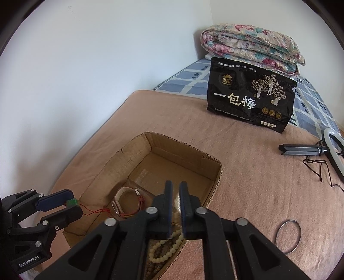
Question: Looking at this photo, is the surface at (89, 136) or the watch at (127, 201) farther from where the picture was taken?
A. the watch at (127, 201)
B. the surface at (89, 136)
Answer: B

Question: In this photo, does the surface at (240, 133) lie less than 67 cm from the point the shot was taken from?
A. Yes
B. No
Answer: A

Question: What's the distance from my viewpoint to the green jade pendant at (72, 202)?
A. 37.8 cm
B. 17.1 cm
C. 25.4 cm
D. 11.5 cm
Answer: D

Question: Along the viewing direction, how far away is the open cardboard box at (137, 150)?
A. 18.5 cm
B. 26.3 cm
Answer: B

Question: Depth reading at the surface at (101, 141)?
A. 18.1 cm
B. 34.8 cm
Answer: B

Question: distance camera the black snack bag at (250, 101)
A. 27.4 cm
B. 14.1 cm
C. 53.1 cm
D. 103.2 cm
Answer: A

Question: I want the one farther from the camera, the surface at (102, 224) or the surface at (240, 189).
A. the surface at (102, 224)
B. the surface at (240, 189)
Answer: B

